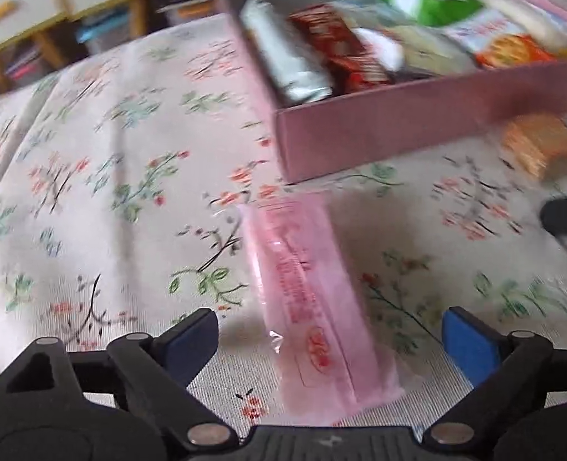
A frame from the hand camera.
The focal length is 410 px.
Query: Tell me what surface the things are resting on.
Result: They are on a white cloth printed with flowers, leaves and branches.
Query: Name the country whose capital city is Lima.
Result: Lima is the capital of Peru.
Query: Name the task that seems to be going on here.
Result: Picking up a wrapped item
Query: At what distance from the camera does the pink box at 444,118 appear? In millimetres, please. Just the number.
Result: 202
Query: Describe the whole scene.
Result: A dark gripper with two padded fingers reaches toward a pink plastic-wrapped item lying on a floral cloth. Behind it is a pink box filled with assorted colorful packages, and a small brown block sits off to the right. Wooden legs and some storage bins are visible in the background at the top left.
